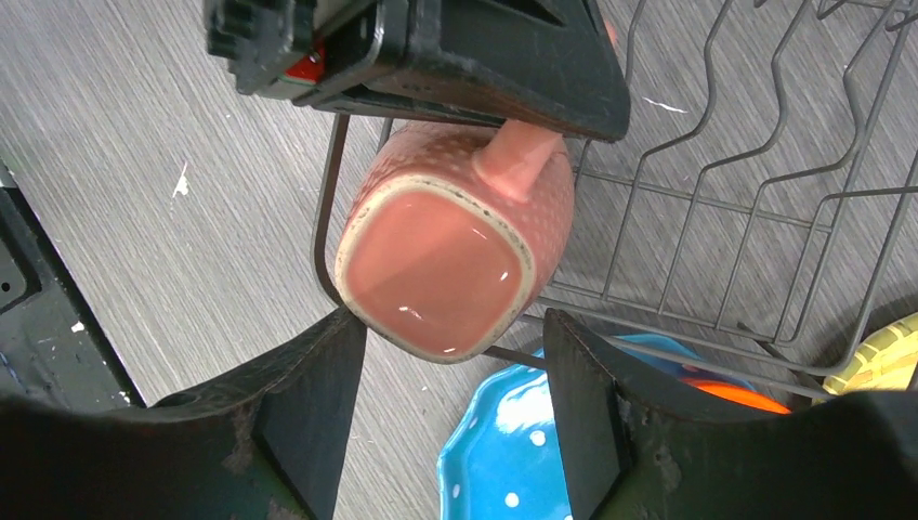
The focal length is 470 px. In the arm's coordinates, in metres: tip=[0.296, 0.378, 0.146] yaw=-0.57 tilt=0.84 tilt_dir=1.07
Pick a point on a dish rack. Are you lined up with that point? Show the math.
Dish rack: pixel (731, 338)
Going straight down, the gripper lands at: (452, 314)
Offset right in the picture ≈ 0.148 m
Offset up in the picture ≈ -0.031 m
Picture right, in the arm's axes = (cos(yaw), sin(yaw)) = (cos(-0.57), sin(-0.57)) = (0.842, -0.540)
Picture up, in the arm's axes = (-sin(yaw), cos(yaw)) = (0.540, 0.842)
Move = offset right * picture right + offset up * picture up = 0.148 * (0.842, -0.540) + (-0.031) * (0.540, 0.842) = (0.108, -0.106) m
New position = tip + move = (0.296, 0.378) + (0.108, -0.106) = (0.404, 0.272) m
Length of the move = sqrt(0.108^2 + (-0.106)^2) = 0.151 m
Lined up (within 0.02 m)? 0.151 >= 0.02, so no
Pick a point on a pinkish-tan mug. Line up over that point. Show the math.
Pinkish-tan mug: pixel (454, 238)
Going straight down, the gripper lands at: (452, 314)
Offset right in the picture ≈ 0.005 m
Offset up in the picture ≈ 0.024 m
Picture right, in the arm's axes = (cos(yaw), sin(yaw)) = (cos(-0.57), sin(-0.57)) = (0.842, -0.540)
Picture up, in the arm's axes = (-sin(yaw), cos(yaw)) = (0.540, 0.842)
Move = offset right * picture right + offset up * picture up = 0.005 * (0.842, -0.540) + 0.024 * (0.540, 0.842) = (0.017, 0.018) m
New position = tip + move = (0.296, 0.378) + (0.017, 0.018) = (0.313, 0.396) m
Length of the move = sqrt(0.017^2 + 0.018^2) = 0.025 m
Already lined up (within 0.02 m)? 0.025 >= 0.02, so no
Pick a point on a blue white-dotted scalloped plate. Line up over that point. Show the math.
Blue white-dotted scalloped plate: pixel (498, 465)
Going straight down, the gripper lands at: (452, 314)
Offset right in the picture ≈ 0.015 m
Offset up in the picture ≈ -0.109 m
Picture right, in the arm's axes = (cos(yaw), sin(yaw)) = (cos(-0.57), sin(-0.57)) = (0.842, -0.540)
Picture up, in the arm's axes = (-sin(yaw), cos(yaw)) = (0.540, 0.842)
Move = offset right * picture right + offset up * picture up = 0.015 * (0.842, -0.540) + (-0.109) * (0.540, 0.842) = (-0.046, -0.100) m
New position = tip + move = (0.296, 0.378) + (-0.046, -0.100) = (0.250, 0.278) m
Length of the move = sqrt((-0.046)^2 + (-0.100)^2) = 0.110 m
Already lined up (within 0.02 m)? 0.110 >= 0.02, so no
